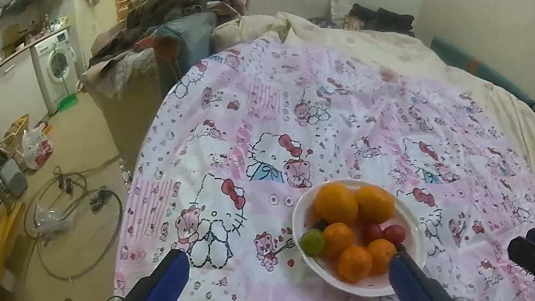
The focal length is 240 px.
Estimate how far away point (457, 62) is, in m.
1.001
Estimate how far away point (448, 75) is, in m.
0.888
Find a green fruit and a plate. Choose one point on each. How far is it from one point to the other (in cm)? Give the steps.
Green fruit: pixel (313, 240), depth ≈ 27.0 cm
Plate: pixel (304, 218), depth ≈ 32.1 cm
Gap across the image ≈ 2.1 cm
Depth gap = 32.1 - 27.0 = 5.1 cm
Straight-line distance = √(gap across the image² + depth gap²) = √(2.1² + 5.1²) = 5.5 cm
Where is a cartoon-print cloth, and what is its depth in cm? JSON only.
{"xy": [264, 121], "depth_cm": 47.9}
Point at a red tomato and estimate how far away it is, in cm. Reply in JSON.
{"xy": [394, 233], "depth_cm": 30.7}
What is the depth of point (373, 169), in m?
0.422
